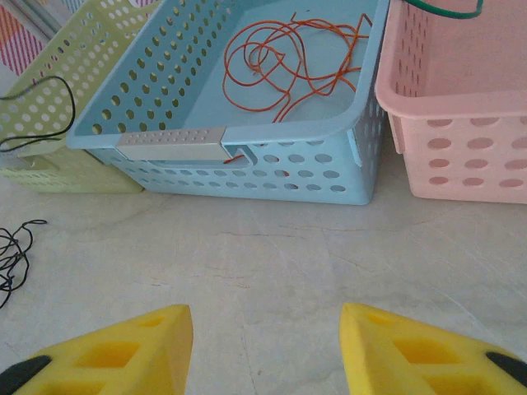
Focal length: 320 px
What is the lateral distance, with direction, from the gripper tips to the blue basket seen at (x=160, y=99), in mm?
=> 94mm left
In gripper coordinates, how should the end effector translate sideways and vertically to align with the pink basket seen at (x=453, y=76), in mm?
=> 129mm right, 51mm up
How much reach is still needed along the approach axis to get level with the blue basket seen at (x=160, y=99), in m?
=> About 0.238m
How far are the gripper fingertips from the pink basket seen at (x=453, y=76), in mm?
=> About 216mm
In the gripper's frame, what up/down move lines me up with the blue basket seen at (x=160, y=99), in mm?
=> 24mm up
